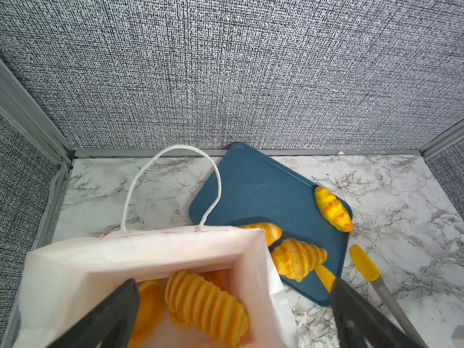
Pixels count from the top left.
### Is the 130 mm finger gap wide enough to fit the striped croissant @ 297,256?
Yes

### Using the dark blue tray @ 268,193 as the anchor, which vertical direction in the image is the striped croissant? Answer up or down.
down

